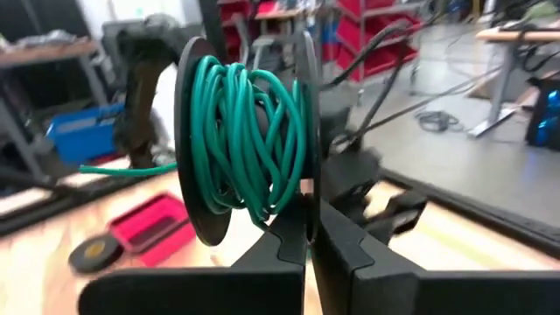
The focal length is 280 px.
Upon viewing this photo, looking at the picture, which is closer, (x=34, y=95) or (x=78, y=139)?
(x=78, y=139)

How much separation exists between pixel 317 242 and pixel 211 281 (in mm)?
56

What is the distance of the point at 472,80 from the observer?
331.8cm

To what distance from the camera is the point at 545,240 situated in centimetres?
38.6

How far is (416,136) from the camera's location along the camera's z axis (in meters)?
2.32

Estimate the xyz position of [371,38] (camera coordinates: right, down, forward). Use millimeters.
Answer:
(944, -1267, 2951)

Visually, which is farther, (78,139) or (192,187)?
(78,139)

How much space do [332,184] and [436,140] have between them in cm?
230.9

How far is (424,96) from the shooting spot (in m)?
3.13

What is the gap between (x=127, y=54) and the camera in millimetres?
409

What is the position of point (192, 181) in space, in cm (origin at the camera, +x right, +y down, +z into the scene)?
(-2.9, 0.7, 9.2)

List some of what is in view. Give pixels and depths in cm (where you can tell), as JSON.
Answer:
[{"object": "black spool", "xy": [194, 147], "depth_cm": 9.0}, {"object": "cord strand", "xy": [118, 171]}]

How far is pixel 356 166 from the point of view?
0.25 m

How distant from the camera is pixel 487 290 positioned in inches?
1.40

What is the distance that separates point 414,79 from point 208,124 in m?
4.04

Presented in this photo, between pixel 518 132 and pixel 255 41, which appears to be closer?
pixel 518 132

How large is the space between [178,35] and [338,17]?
3.10m

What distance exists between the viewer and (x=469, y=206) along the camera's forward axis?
463mm
